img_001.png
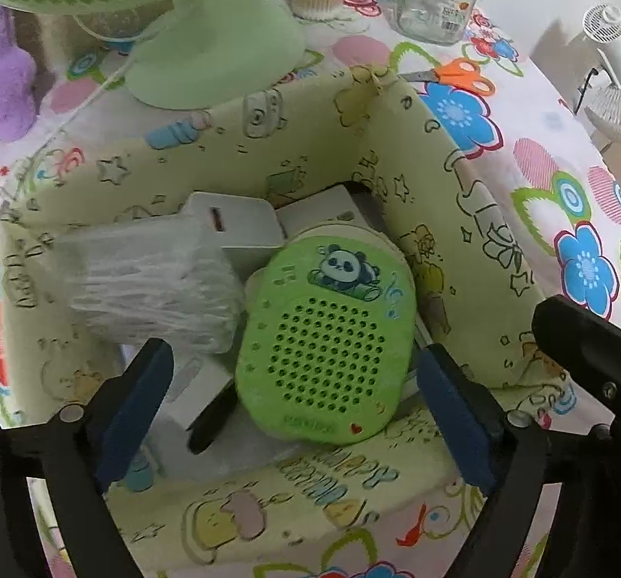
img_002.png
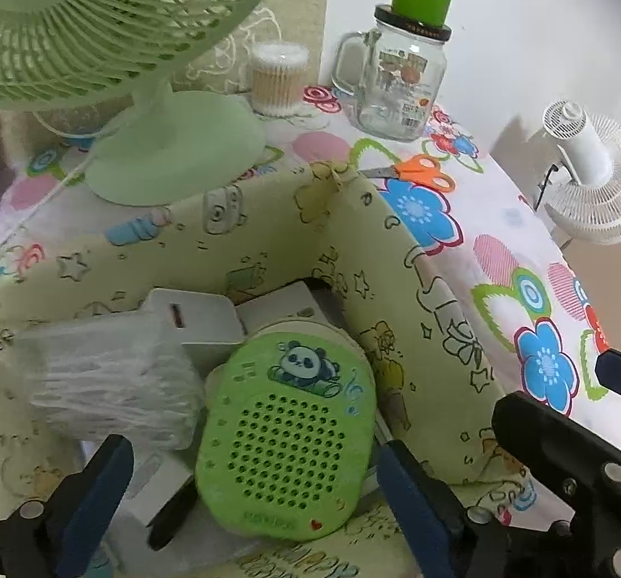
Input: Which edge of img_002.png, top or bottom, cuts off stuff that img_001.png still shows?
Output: bottom
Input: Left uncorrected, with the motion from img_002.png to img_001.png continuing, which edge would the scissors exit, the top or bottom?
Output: top
